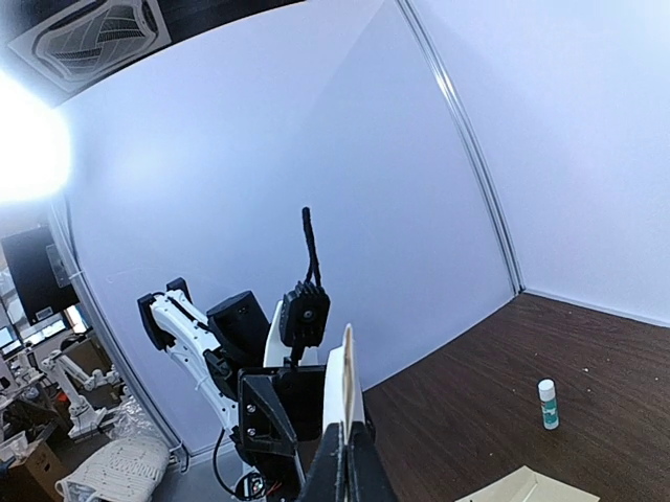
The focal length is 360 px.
<question>Depth-wise, which is further back, the small glue stick at column 548, row 404 or the point at column 65, row 371?</question>
<answer>The point at column 65, row 371.</answer>
<question>The small glue stick at column 548, row 404 and the point at column 578, row 346: distance?</question>
<answer>22.4 centimeters.</answer>
<question>How far away from the viewer does the point at column 240, row 158 sit?</question>
<answer>73.6 centimeters.</answer>
<question>So how far away from us is the point at column 578, row 346 in this picture?</question>
<answer>57.4 centimeters.</answer>
<question>the point at column 339, row 249 vs the point at column 504, row 429, which is further away</question>
<answer>The point at column 339, row 249.</answer>
<question>Camera distance of the point at column 294, row 440?</question>
<answer>21.3 centimeters.</answer>
